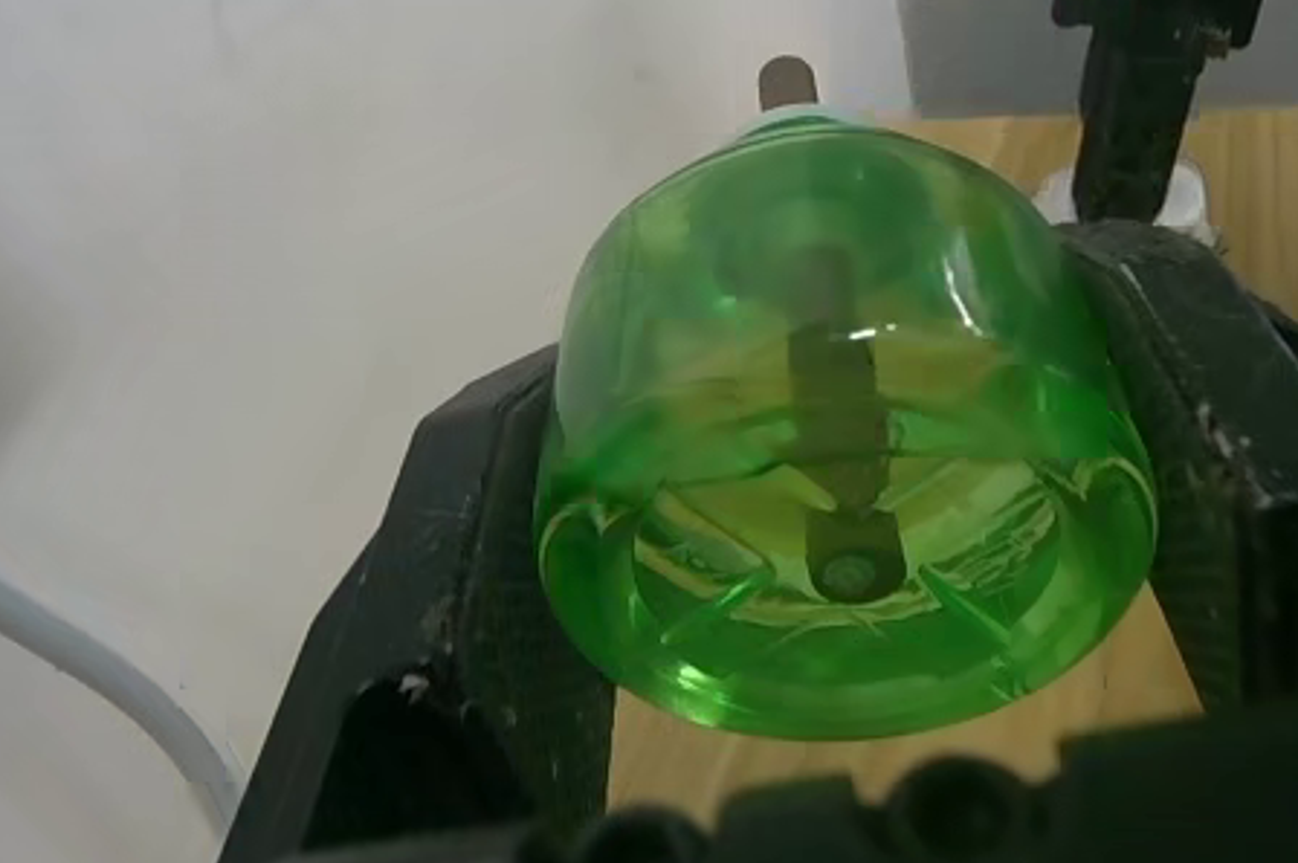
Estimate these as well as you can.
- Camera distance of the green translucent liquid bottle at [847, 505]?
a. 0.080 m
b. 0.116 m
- a
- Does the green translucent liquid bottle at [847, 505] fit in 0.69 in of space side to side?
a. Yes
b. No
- b
